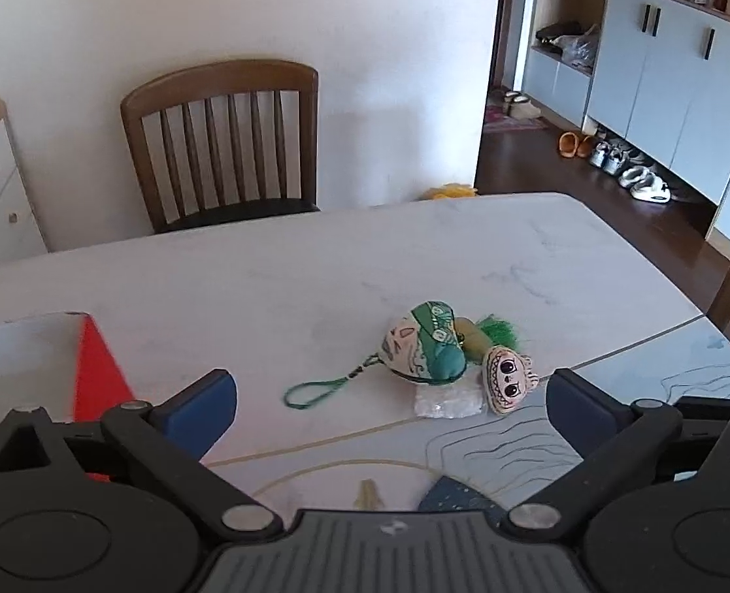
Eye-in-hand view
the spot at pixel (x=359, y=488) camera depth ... 12.9 in
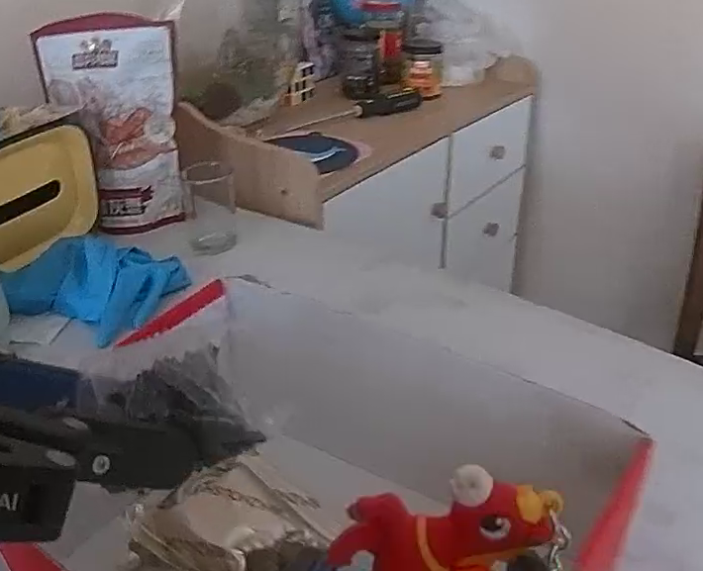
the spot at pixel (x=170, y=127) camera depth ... 28.5 in
